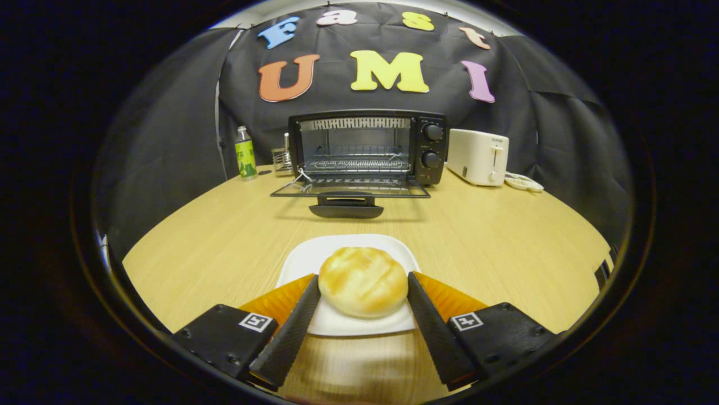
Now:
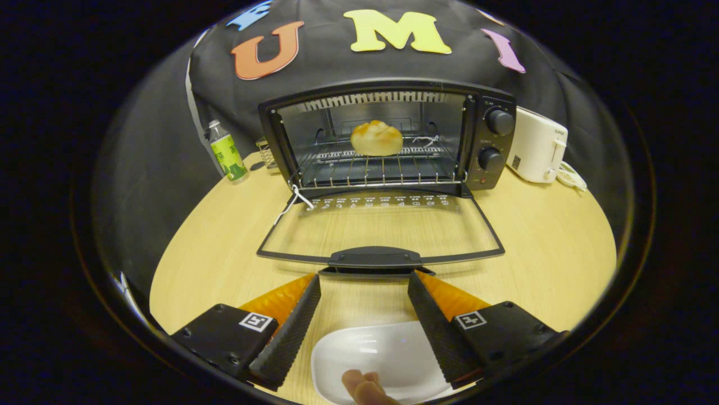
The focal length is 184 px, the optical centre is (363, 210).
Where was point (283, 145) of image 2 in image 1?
[298, 148]
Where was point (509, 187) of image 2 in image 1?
[460, 190]
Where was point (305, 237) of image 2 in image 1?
[299, 204]
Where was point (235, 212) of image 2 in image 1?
[245, 194]
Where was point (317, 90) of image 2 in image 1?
[325, 114]
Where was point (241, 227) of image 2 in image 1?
[249, 201]
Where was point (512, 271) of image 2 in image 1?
[451, 225]
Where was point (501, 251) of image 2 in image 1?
[429, 197]
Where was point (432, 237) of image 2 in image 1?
[387, 206]
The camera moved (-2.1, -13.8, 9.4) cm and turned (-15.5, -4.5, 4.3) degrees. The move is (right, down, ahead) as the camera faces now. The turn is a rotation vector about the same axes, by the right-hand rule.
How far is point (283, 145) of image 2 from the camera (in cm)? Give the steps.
Same point in image 1: (298, 148)
Lens distortion: too large to triangulate
Depth ≈ 21.3 cm
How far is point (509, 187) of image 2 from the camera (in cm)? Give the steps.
Same point in image 1: (460, 190)
Lens distortion: too large to triangulate
Depth ≈ 27.2 cm
